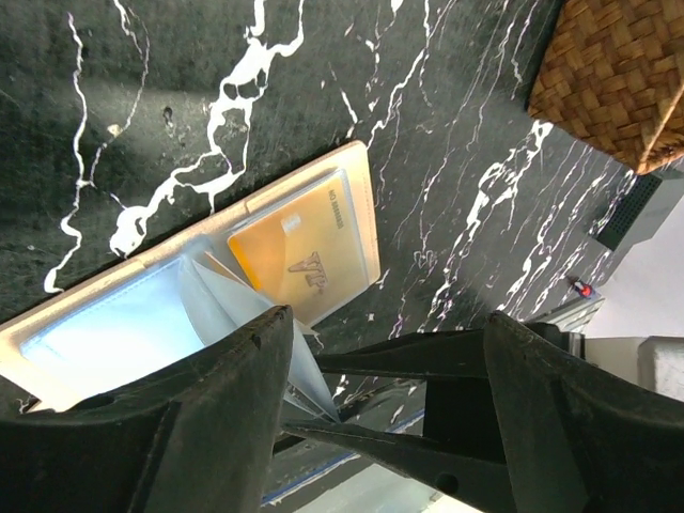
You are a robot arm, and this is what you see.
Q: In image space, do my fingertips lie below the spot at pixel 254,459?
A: No.
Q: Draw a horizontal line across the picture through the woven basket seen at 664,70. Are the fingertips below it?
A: Yes.
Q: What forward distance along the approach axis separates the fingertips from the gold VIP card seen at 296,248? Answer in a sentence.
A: The axial distance from the jaws to the gold VIP card seen at 296,248 is 5.5 centimeters.
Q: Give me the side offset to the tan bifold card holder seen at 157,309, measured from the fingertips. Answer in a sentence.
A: I need to move sideways to line up with the tan bifold card holder seen at 157,309, and the move is 9.1 centimeters left.
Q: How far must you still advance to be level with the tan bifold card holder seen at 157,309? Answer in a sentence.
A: Depth-wise, along the approach, the tan bifold card holder seen at 157,309 lies in front of the fingers by 2.0 centimeters.
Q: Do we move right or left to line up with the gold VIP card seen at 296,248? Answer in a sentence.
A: In this image, the gold VIP card seen at 296,248 sits on the gripper's left.
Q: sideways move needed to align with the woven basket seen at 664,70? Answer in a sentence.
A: Compared with the fingertips, the woven basket seen at 664,70 sits off to the side by 13.1 centimeters right.
